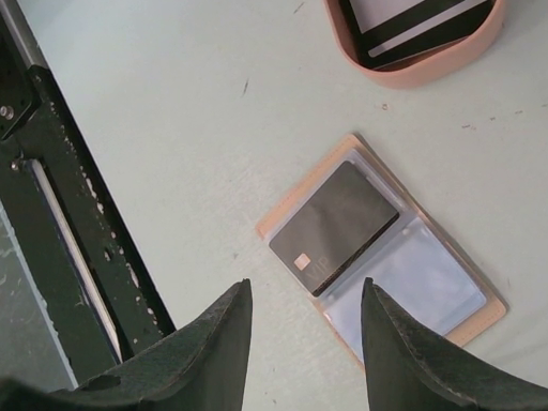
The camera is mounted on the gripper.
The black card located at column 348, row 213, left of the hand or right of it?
Right.
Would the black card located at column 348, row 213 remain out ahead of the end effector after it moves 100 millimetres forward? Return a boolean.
True
